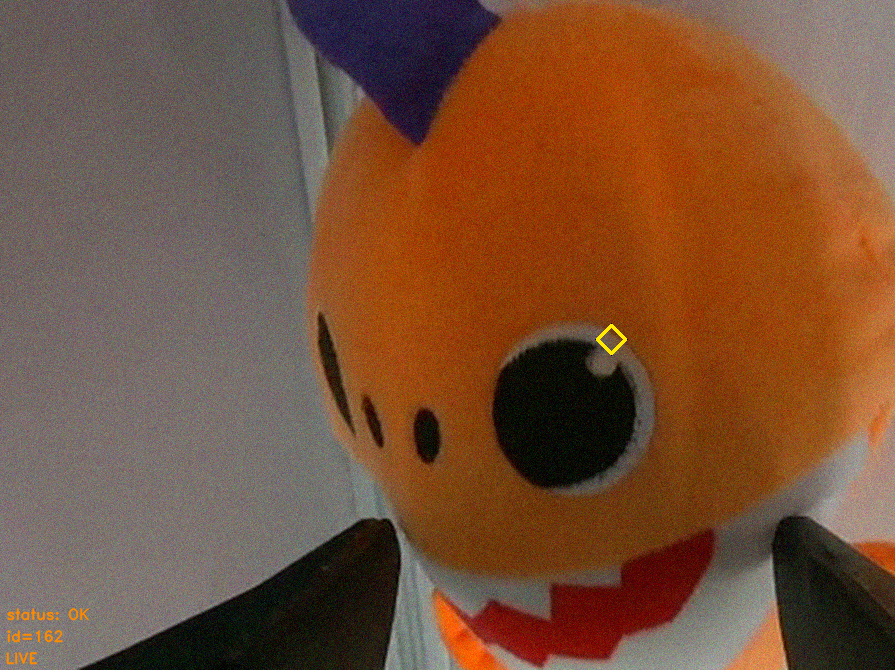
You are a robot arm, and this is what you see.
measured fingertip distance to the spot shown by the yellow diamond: 4.6 cm.
